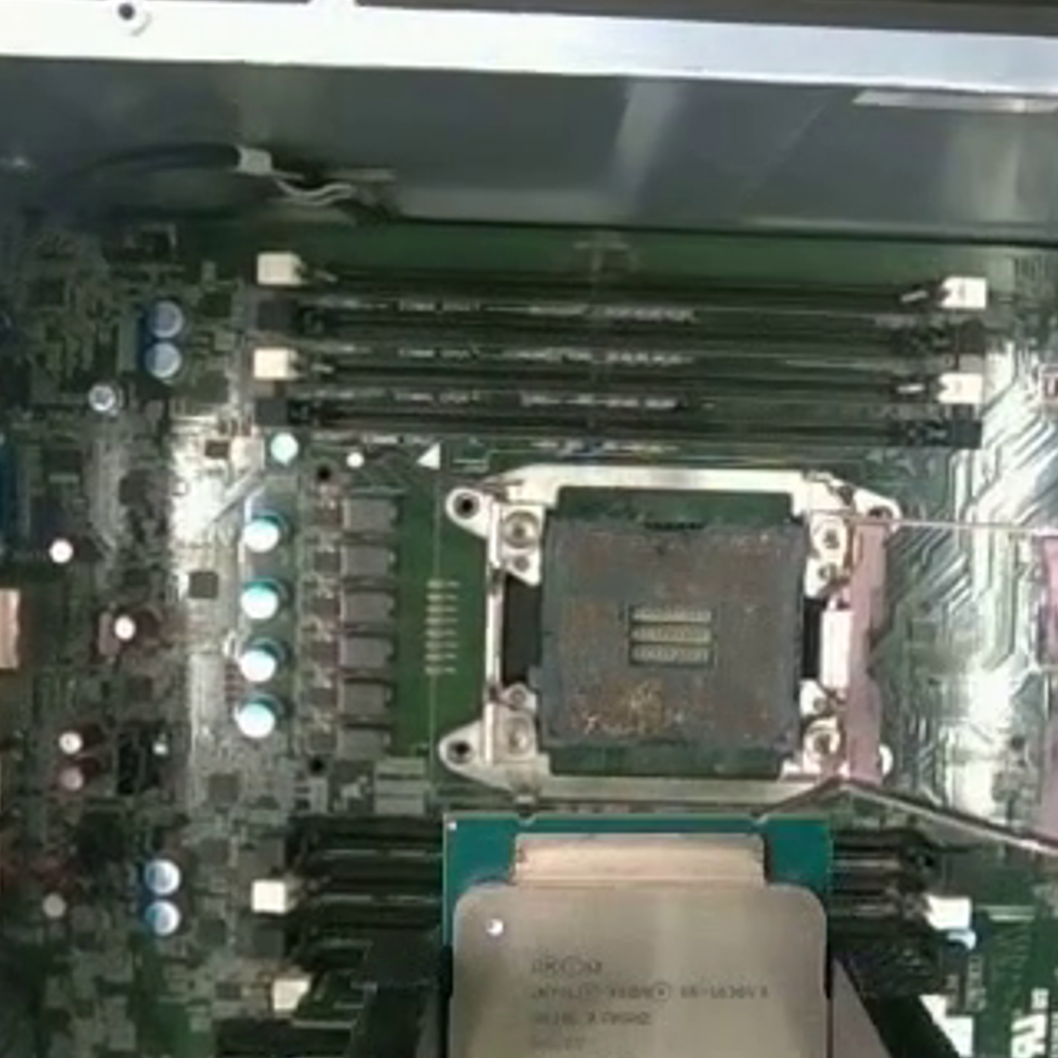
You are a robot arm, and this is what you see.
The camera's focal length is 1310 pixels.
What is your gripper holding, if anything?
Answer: A computer processor chip
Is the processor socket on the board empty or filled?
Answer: Empty
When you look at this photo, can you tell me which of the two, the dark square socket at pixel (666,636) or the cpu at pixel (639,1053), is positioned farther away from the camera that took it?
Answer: dark square socket
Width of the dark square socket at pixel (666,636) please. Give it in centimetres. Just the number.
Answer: 5.9
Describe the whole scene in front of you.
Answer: I am looking down into a metal case at a green circuit board with memory slots, a square socket in a metal frame and rows of small round components. A silver-topped processor on a teal base is in view near the bottom, with dark gripper fingers on either side of it. A grey metal panel runs along the top.
